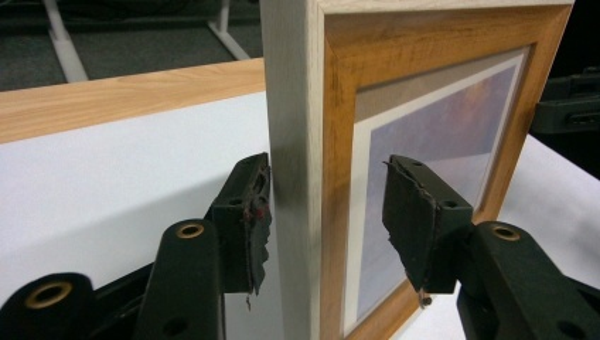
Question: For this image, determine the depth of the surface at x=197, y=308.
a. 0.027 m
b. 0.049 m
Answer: b

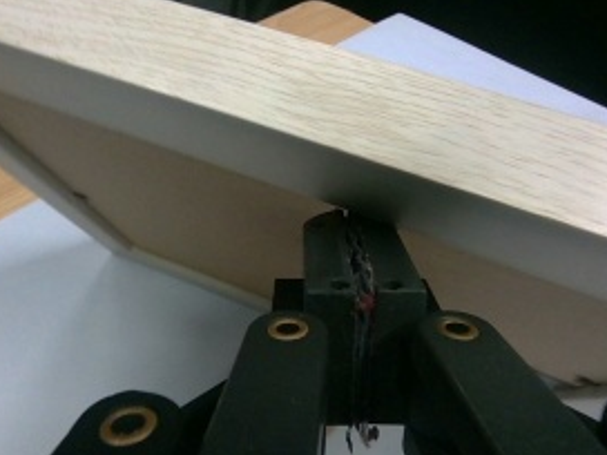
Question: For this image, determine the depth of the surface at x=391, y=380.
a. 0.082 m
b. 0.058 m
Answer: a

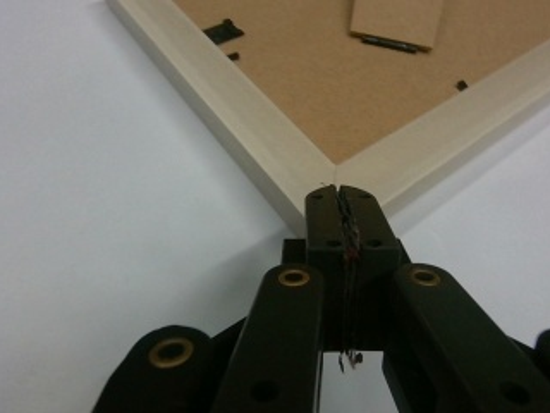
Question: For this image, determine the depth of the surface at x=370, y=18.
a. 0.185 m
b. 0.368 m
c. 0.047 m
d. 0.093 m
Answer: a

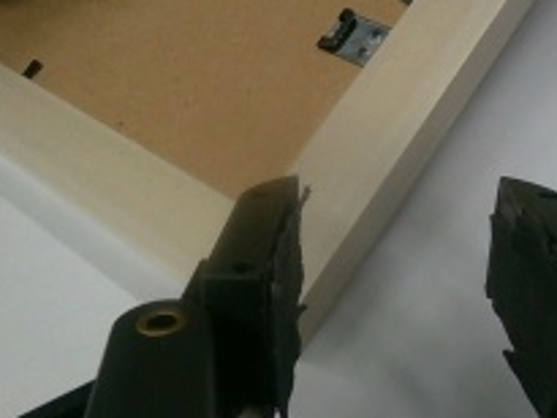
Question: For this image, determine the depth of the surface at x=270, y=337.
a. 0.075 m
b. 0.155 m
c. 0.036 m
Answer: a

